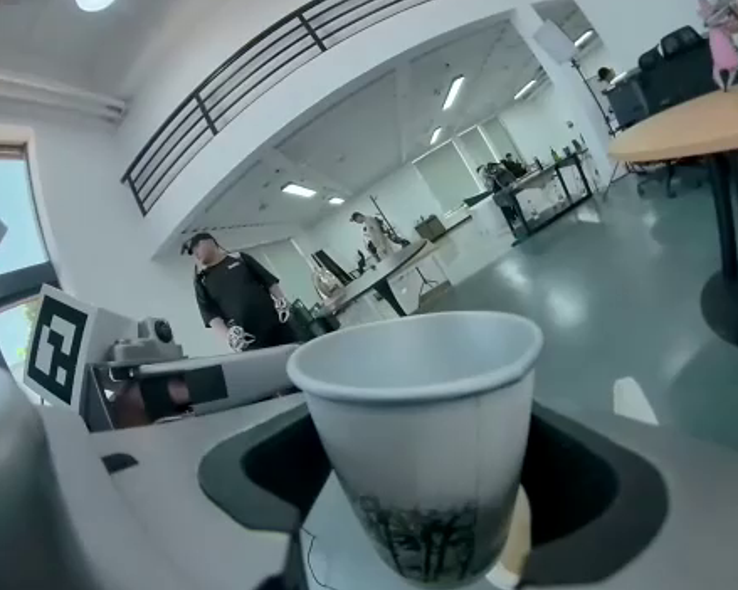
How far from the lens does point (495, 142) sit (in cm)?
577.9

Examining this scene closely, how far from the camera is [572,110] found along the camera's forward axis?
73.67 inches

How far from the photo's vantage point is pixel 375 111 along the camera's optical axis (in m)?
3.400

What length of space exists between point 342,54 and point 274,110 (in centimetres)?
88.2

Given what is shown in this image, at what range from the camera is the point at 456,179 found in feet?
21.358

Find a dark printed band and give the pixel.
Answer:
[424, 537]

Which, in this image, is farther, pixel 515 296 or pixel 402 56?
pixel 402 56

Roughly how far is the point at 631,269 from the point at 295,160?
14.094 ft

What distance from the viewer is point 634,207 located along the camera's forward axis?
1.301 meters

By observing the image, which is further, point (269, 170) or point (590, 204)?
point (269, 170)

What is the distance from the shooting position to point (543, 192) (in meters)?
2.467

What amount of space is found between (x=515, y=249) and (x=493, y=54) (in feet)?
11.695

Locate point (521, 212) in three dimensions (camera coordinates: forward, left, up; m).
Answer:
(2.242, -1.570, 0.860)

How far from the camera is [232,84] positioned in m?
2.322

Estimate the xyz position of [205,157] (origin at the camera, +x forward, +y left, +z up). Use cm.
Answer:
(247.8, 188.8, 148.3)

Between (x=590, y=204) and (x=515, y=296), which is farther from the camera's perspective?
(x=590, y=204)

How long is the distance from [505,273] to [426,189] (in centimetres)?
547.2

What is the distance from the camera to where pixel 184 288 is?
336.5 centimetres
